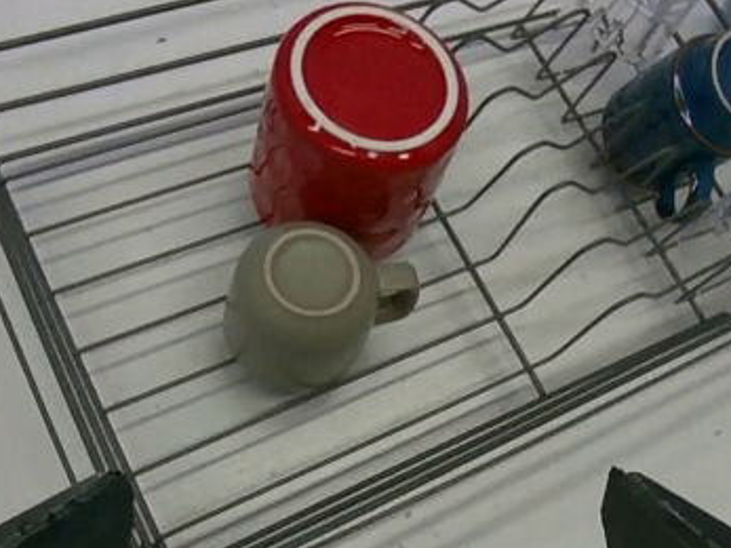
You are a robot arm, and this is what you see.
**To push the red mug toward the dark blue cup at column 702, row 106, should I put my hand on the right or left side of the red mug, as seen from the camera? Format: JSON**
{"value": "left"}

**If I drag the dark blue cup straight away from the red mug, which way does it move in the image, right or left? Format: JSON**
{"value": "right"}

